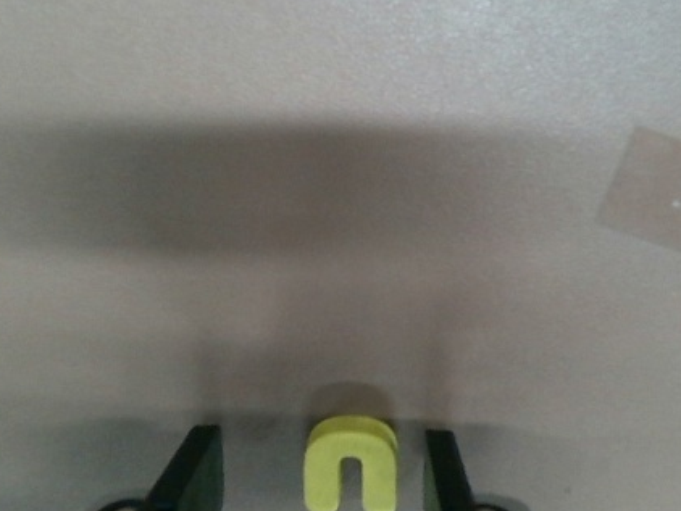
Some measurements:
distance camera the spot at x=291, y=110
around 14.0 cm
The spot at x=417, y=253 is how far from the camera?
around 14.7 cm
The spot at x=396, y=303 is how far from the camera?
around 15.1 cm
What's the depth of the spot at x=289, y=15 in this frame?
around 13.5 cm
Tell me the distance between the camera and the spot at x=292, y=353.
around 15.6 cm
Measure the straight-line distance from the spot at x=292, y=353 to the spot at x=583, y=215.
around 7.7 cm
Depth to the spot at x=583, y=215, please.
around 14.2 cm
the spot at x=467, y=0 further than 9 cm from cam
yes
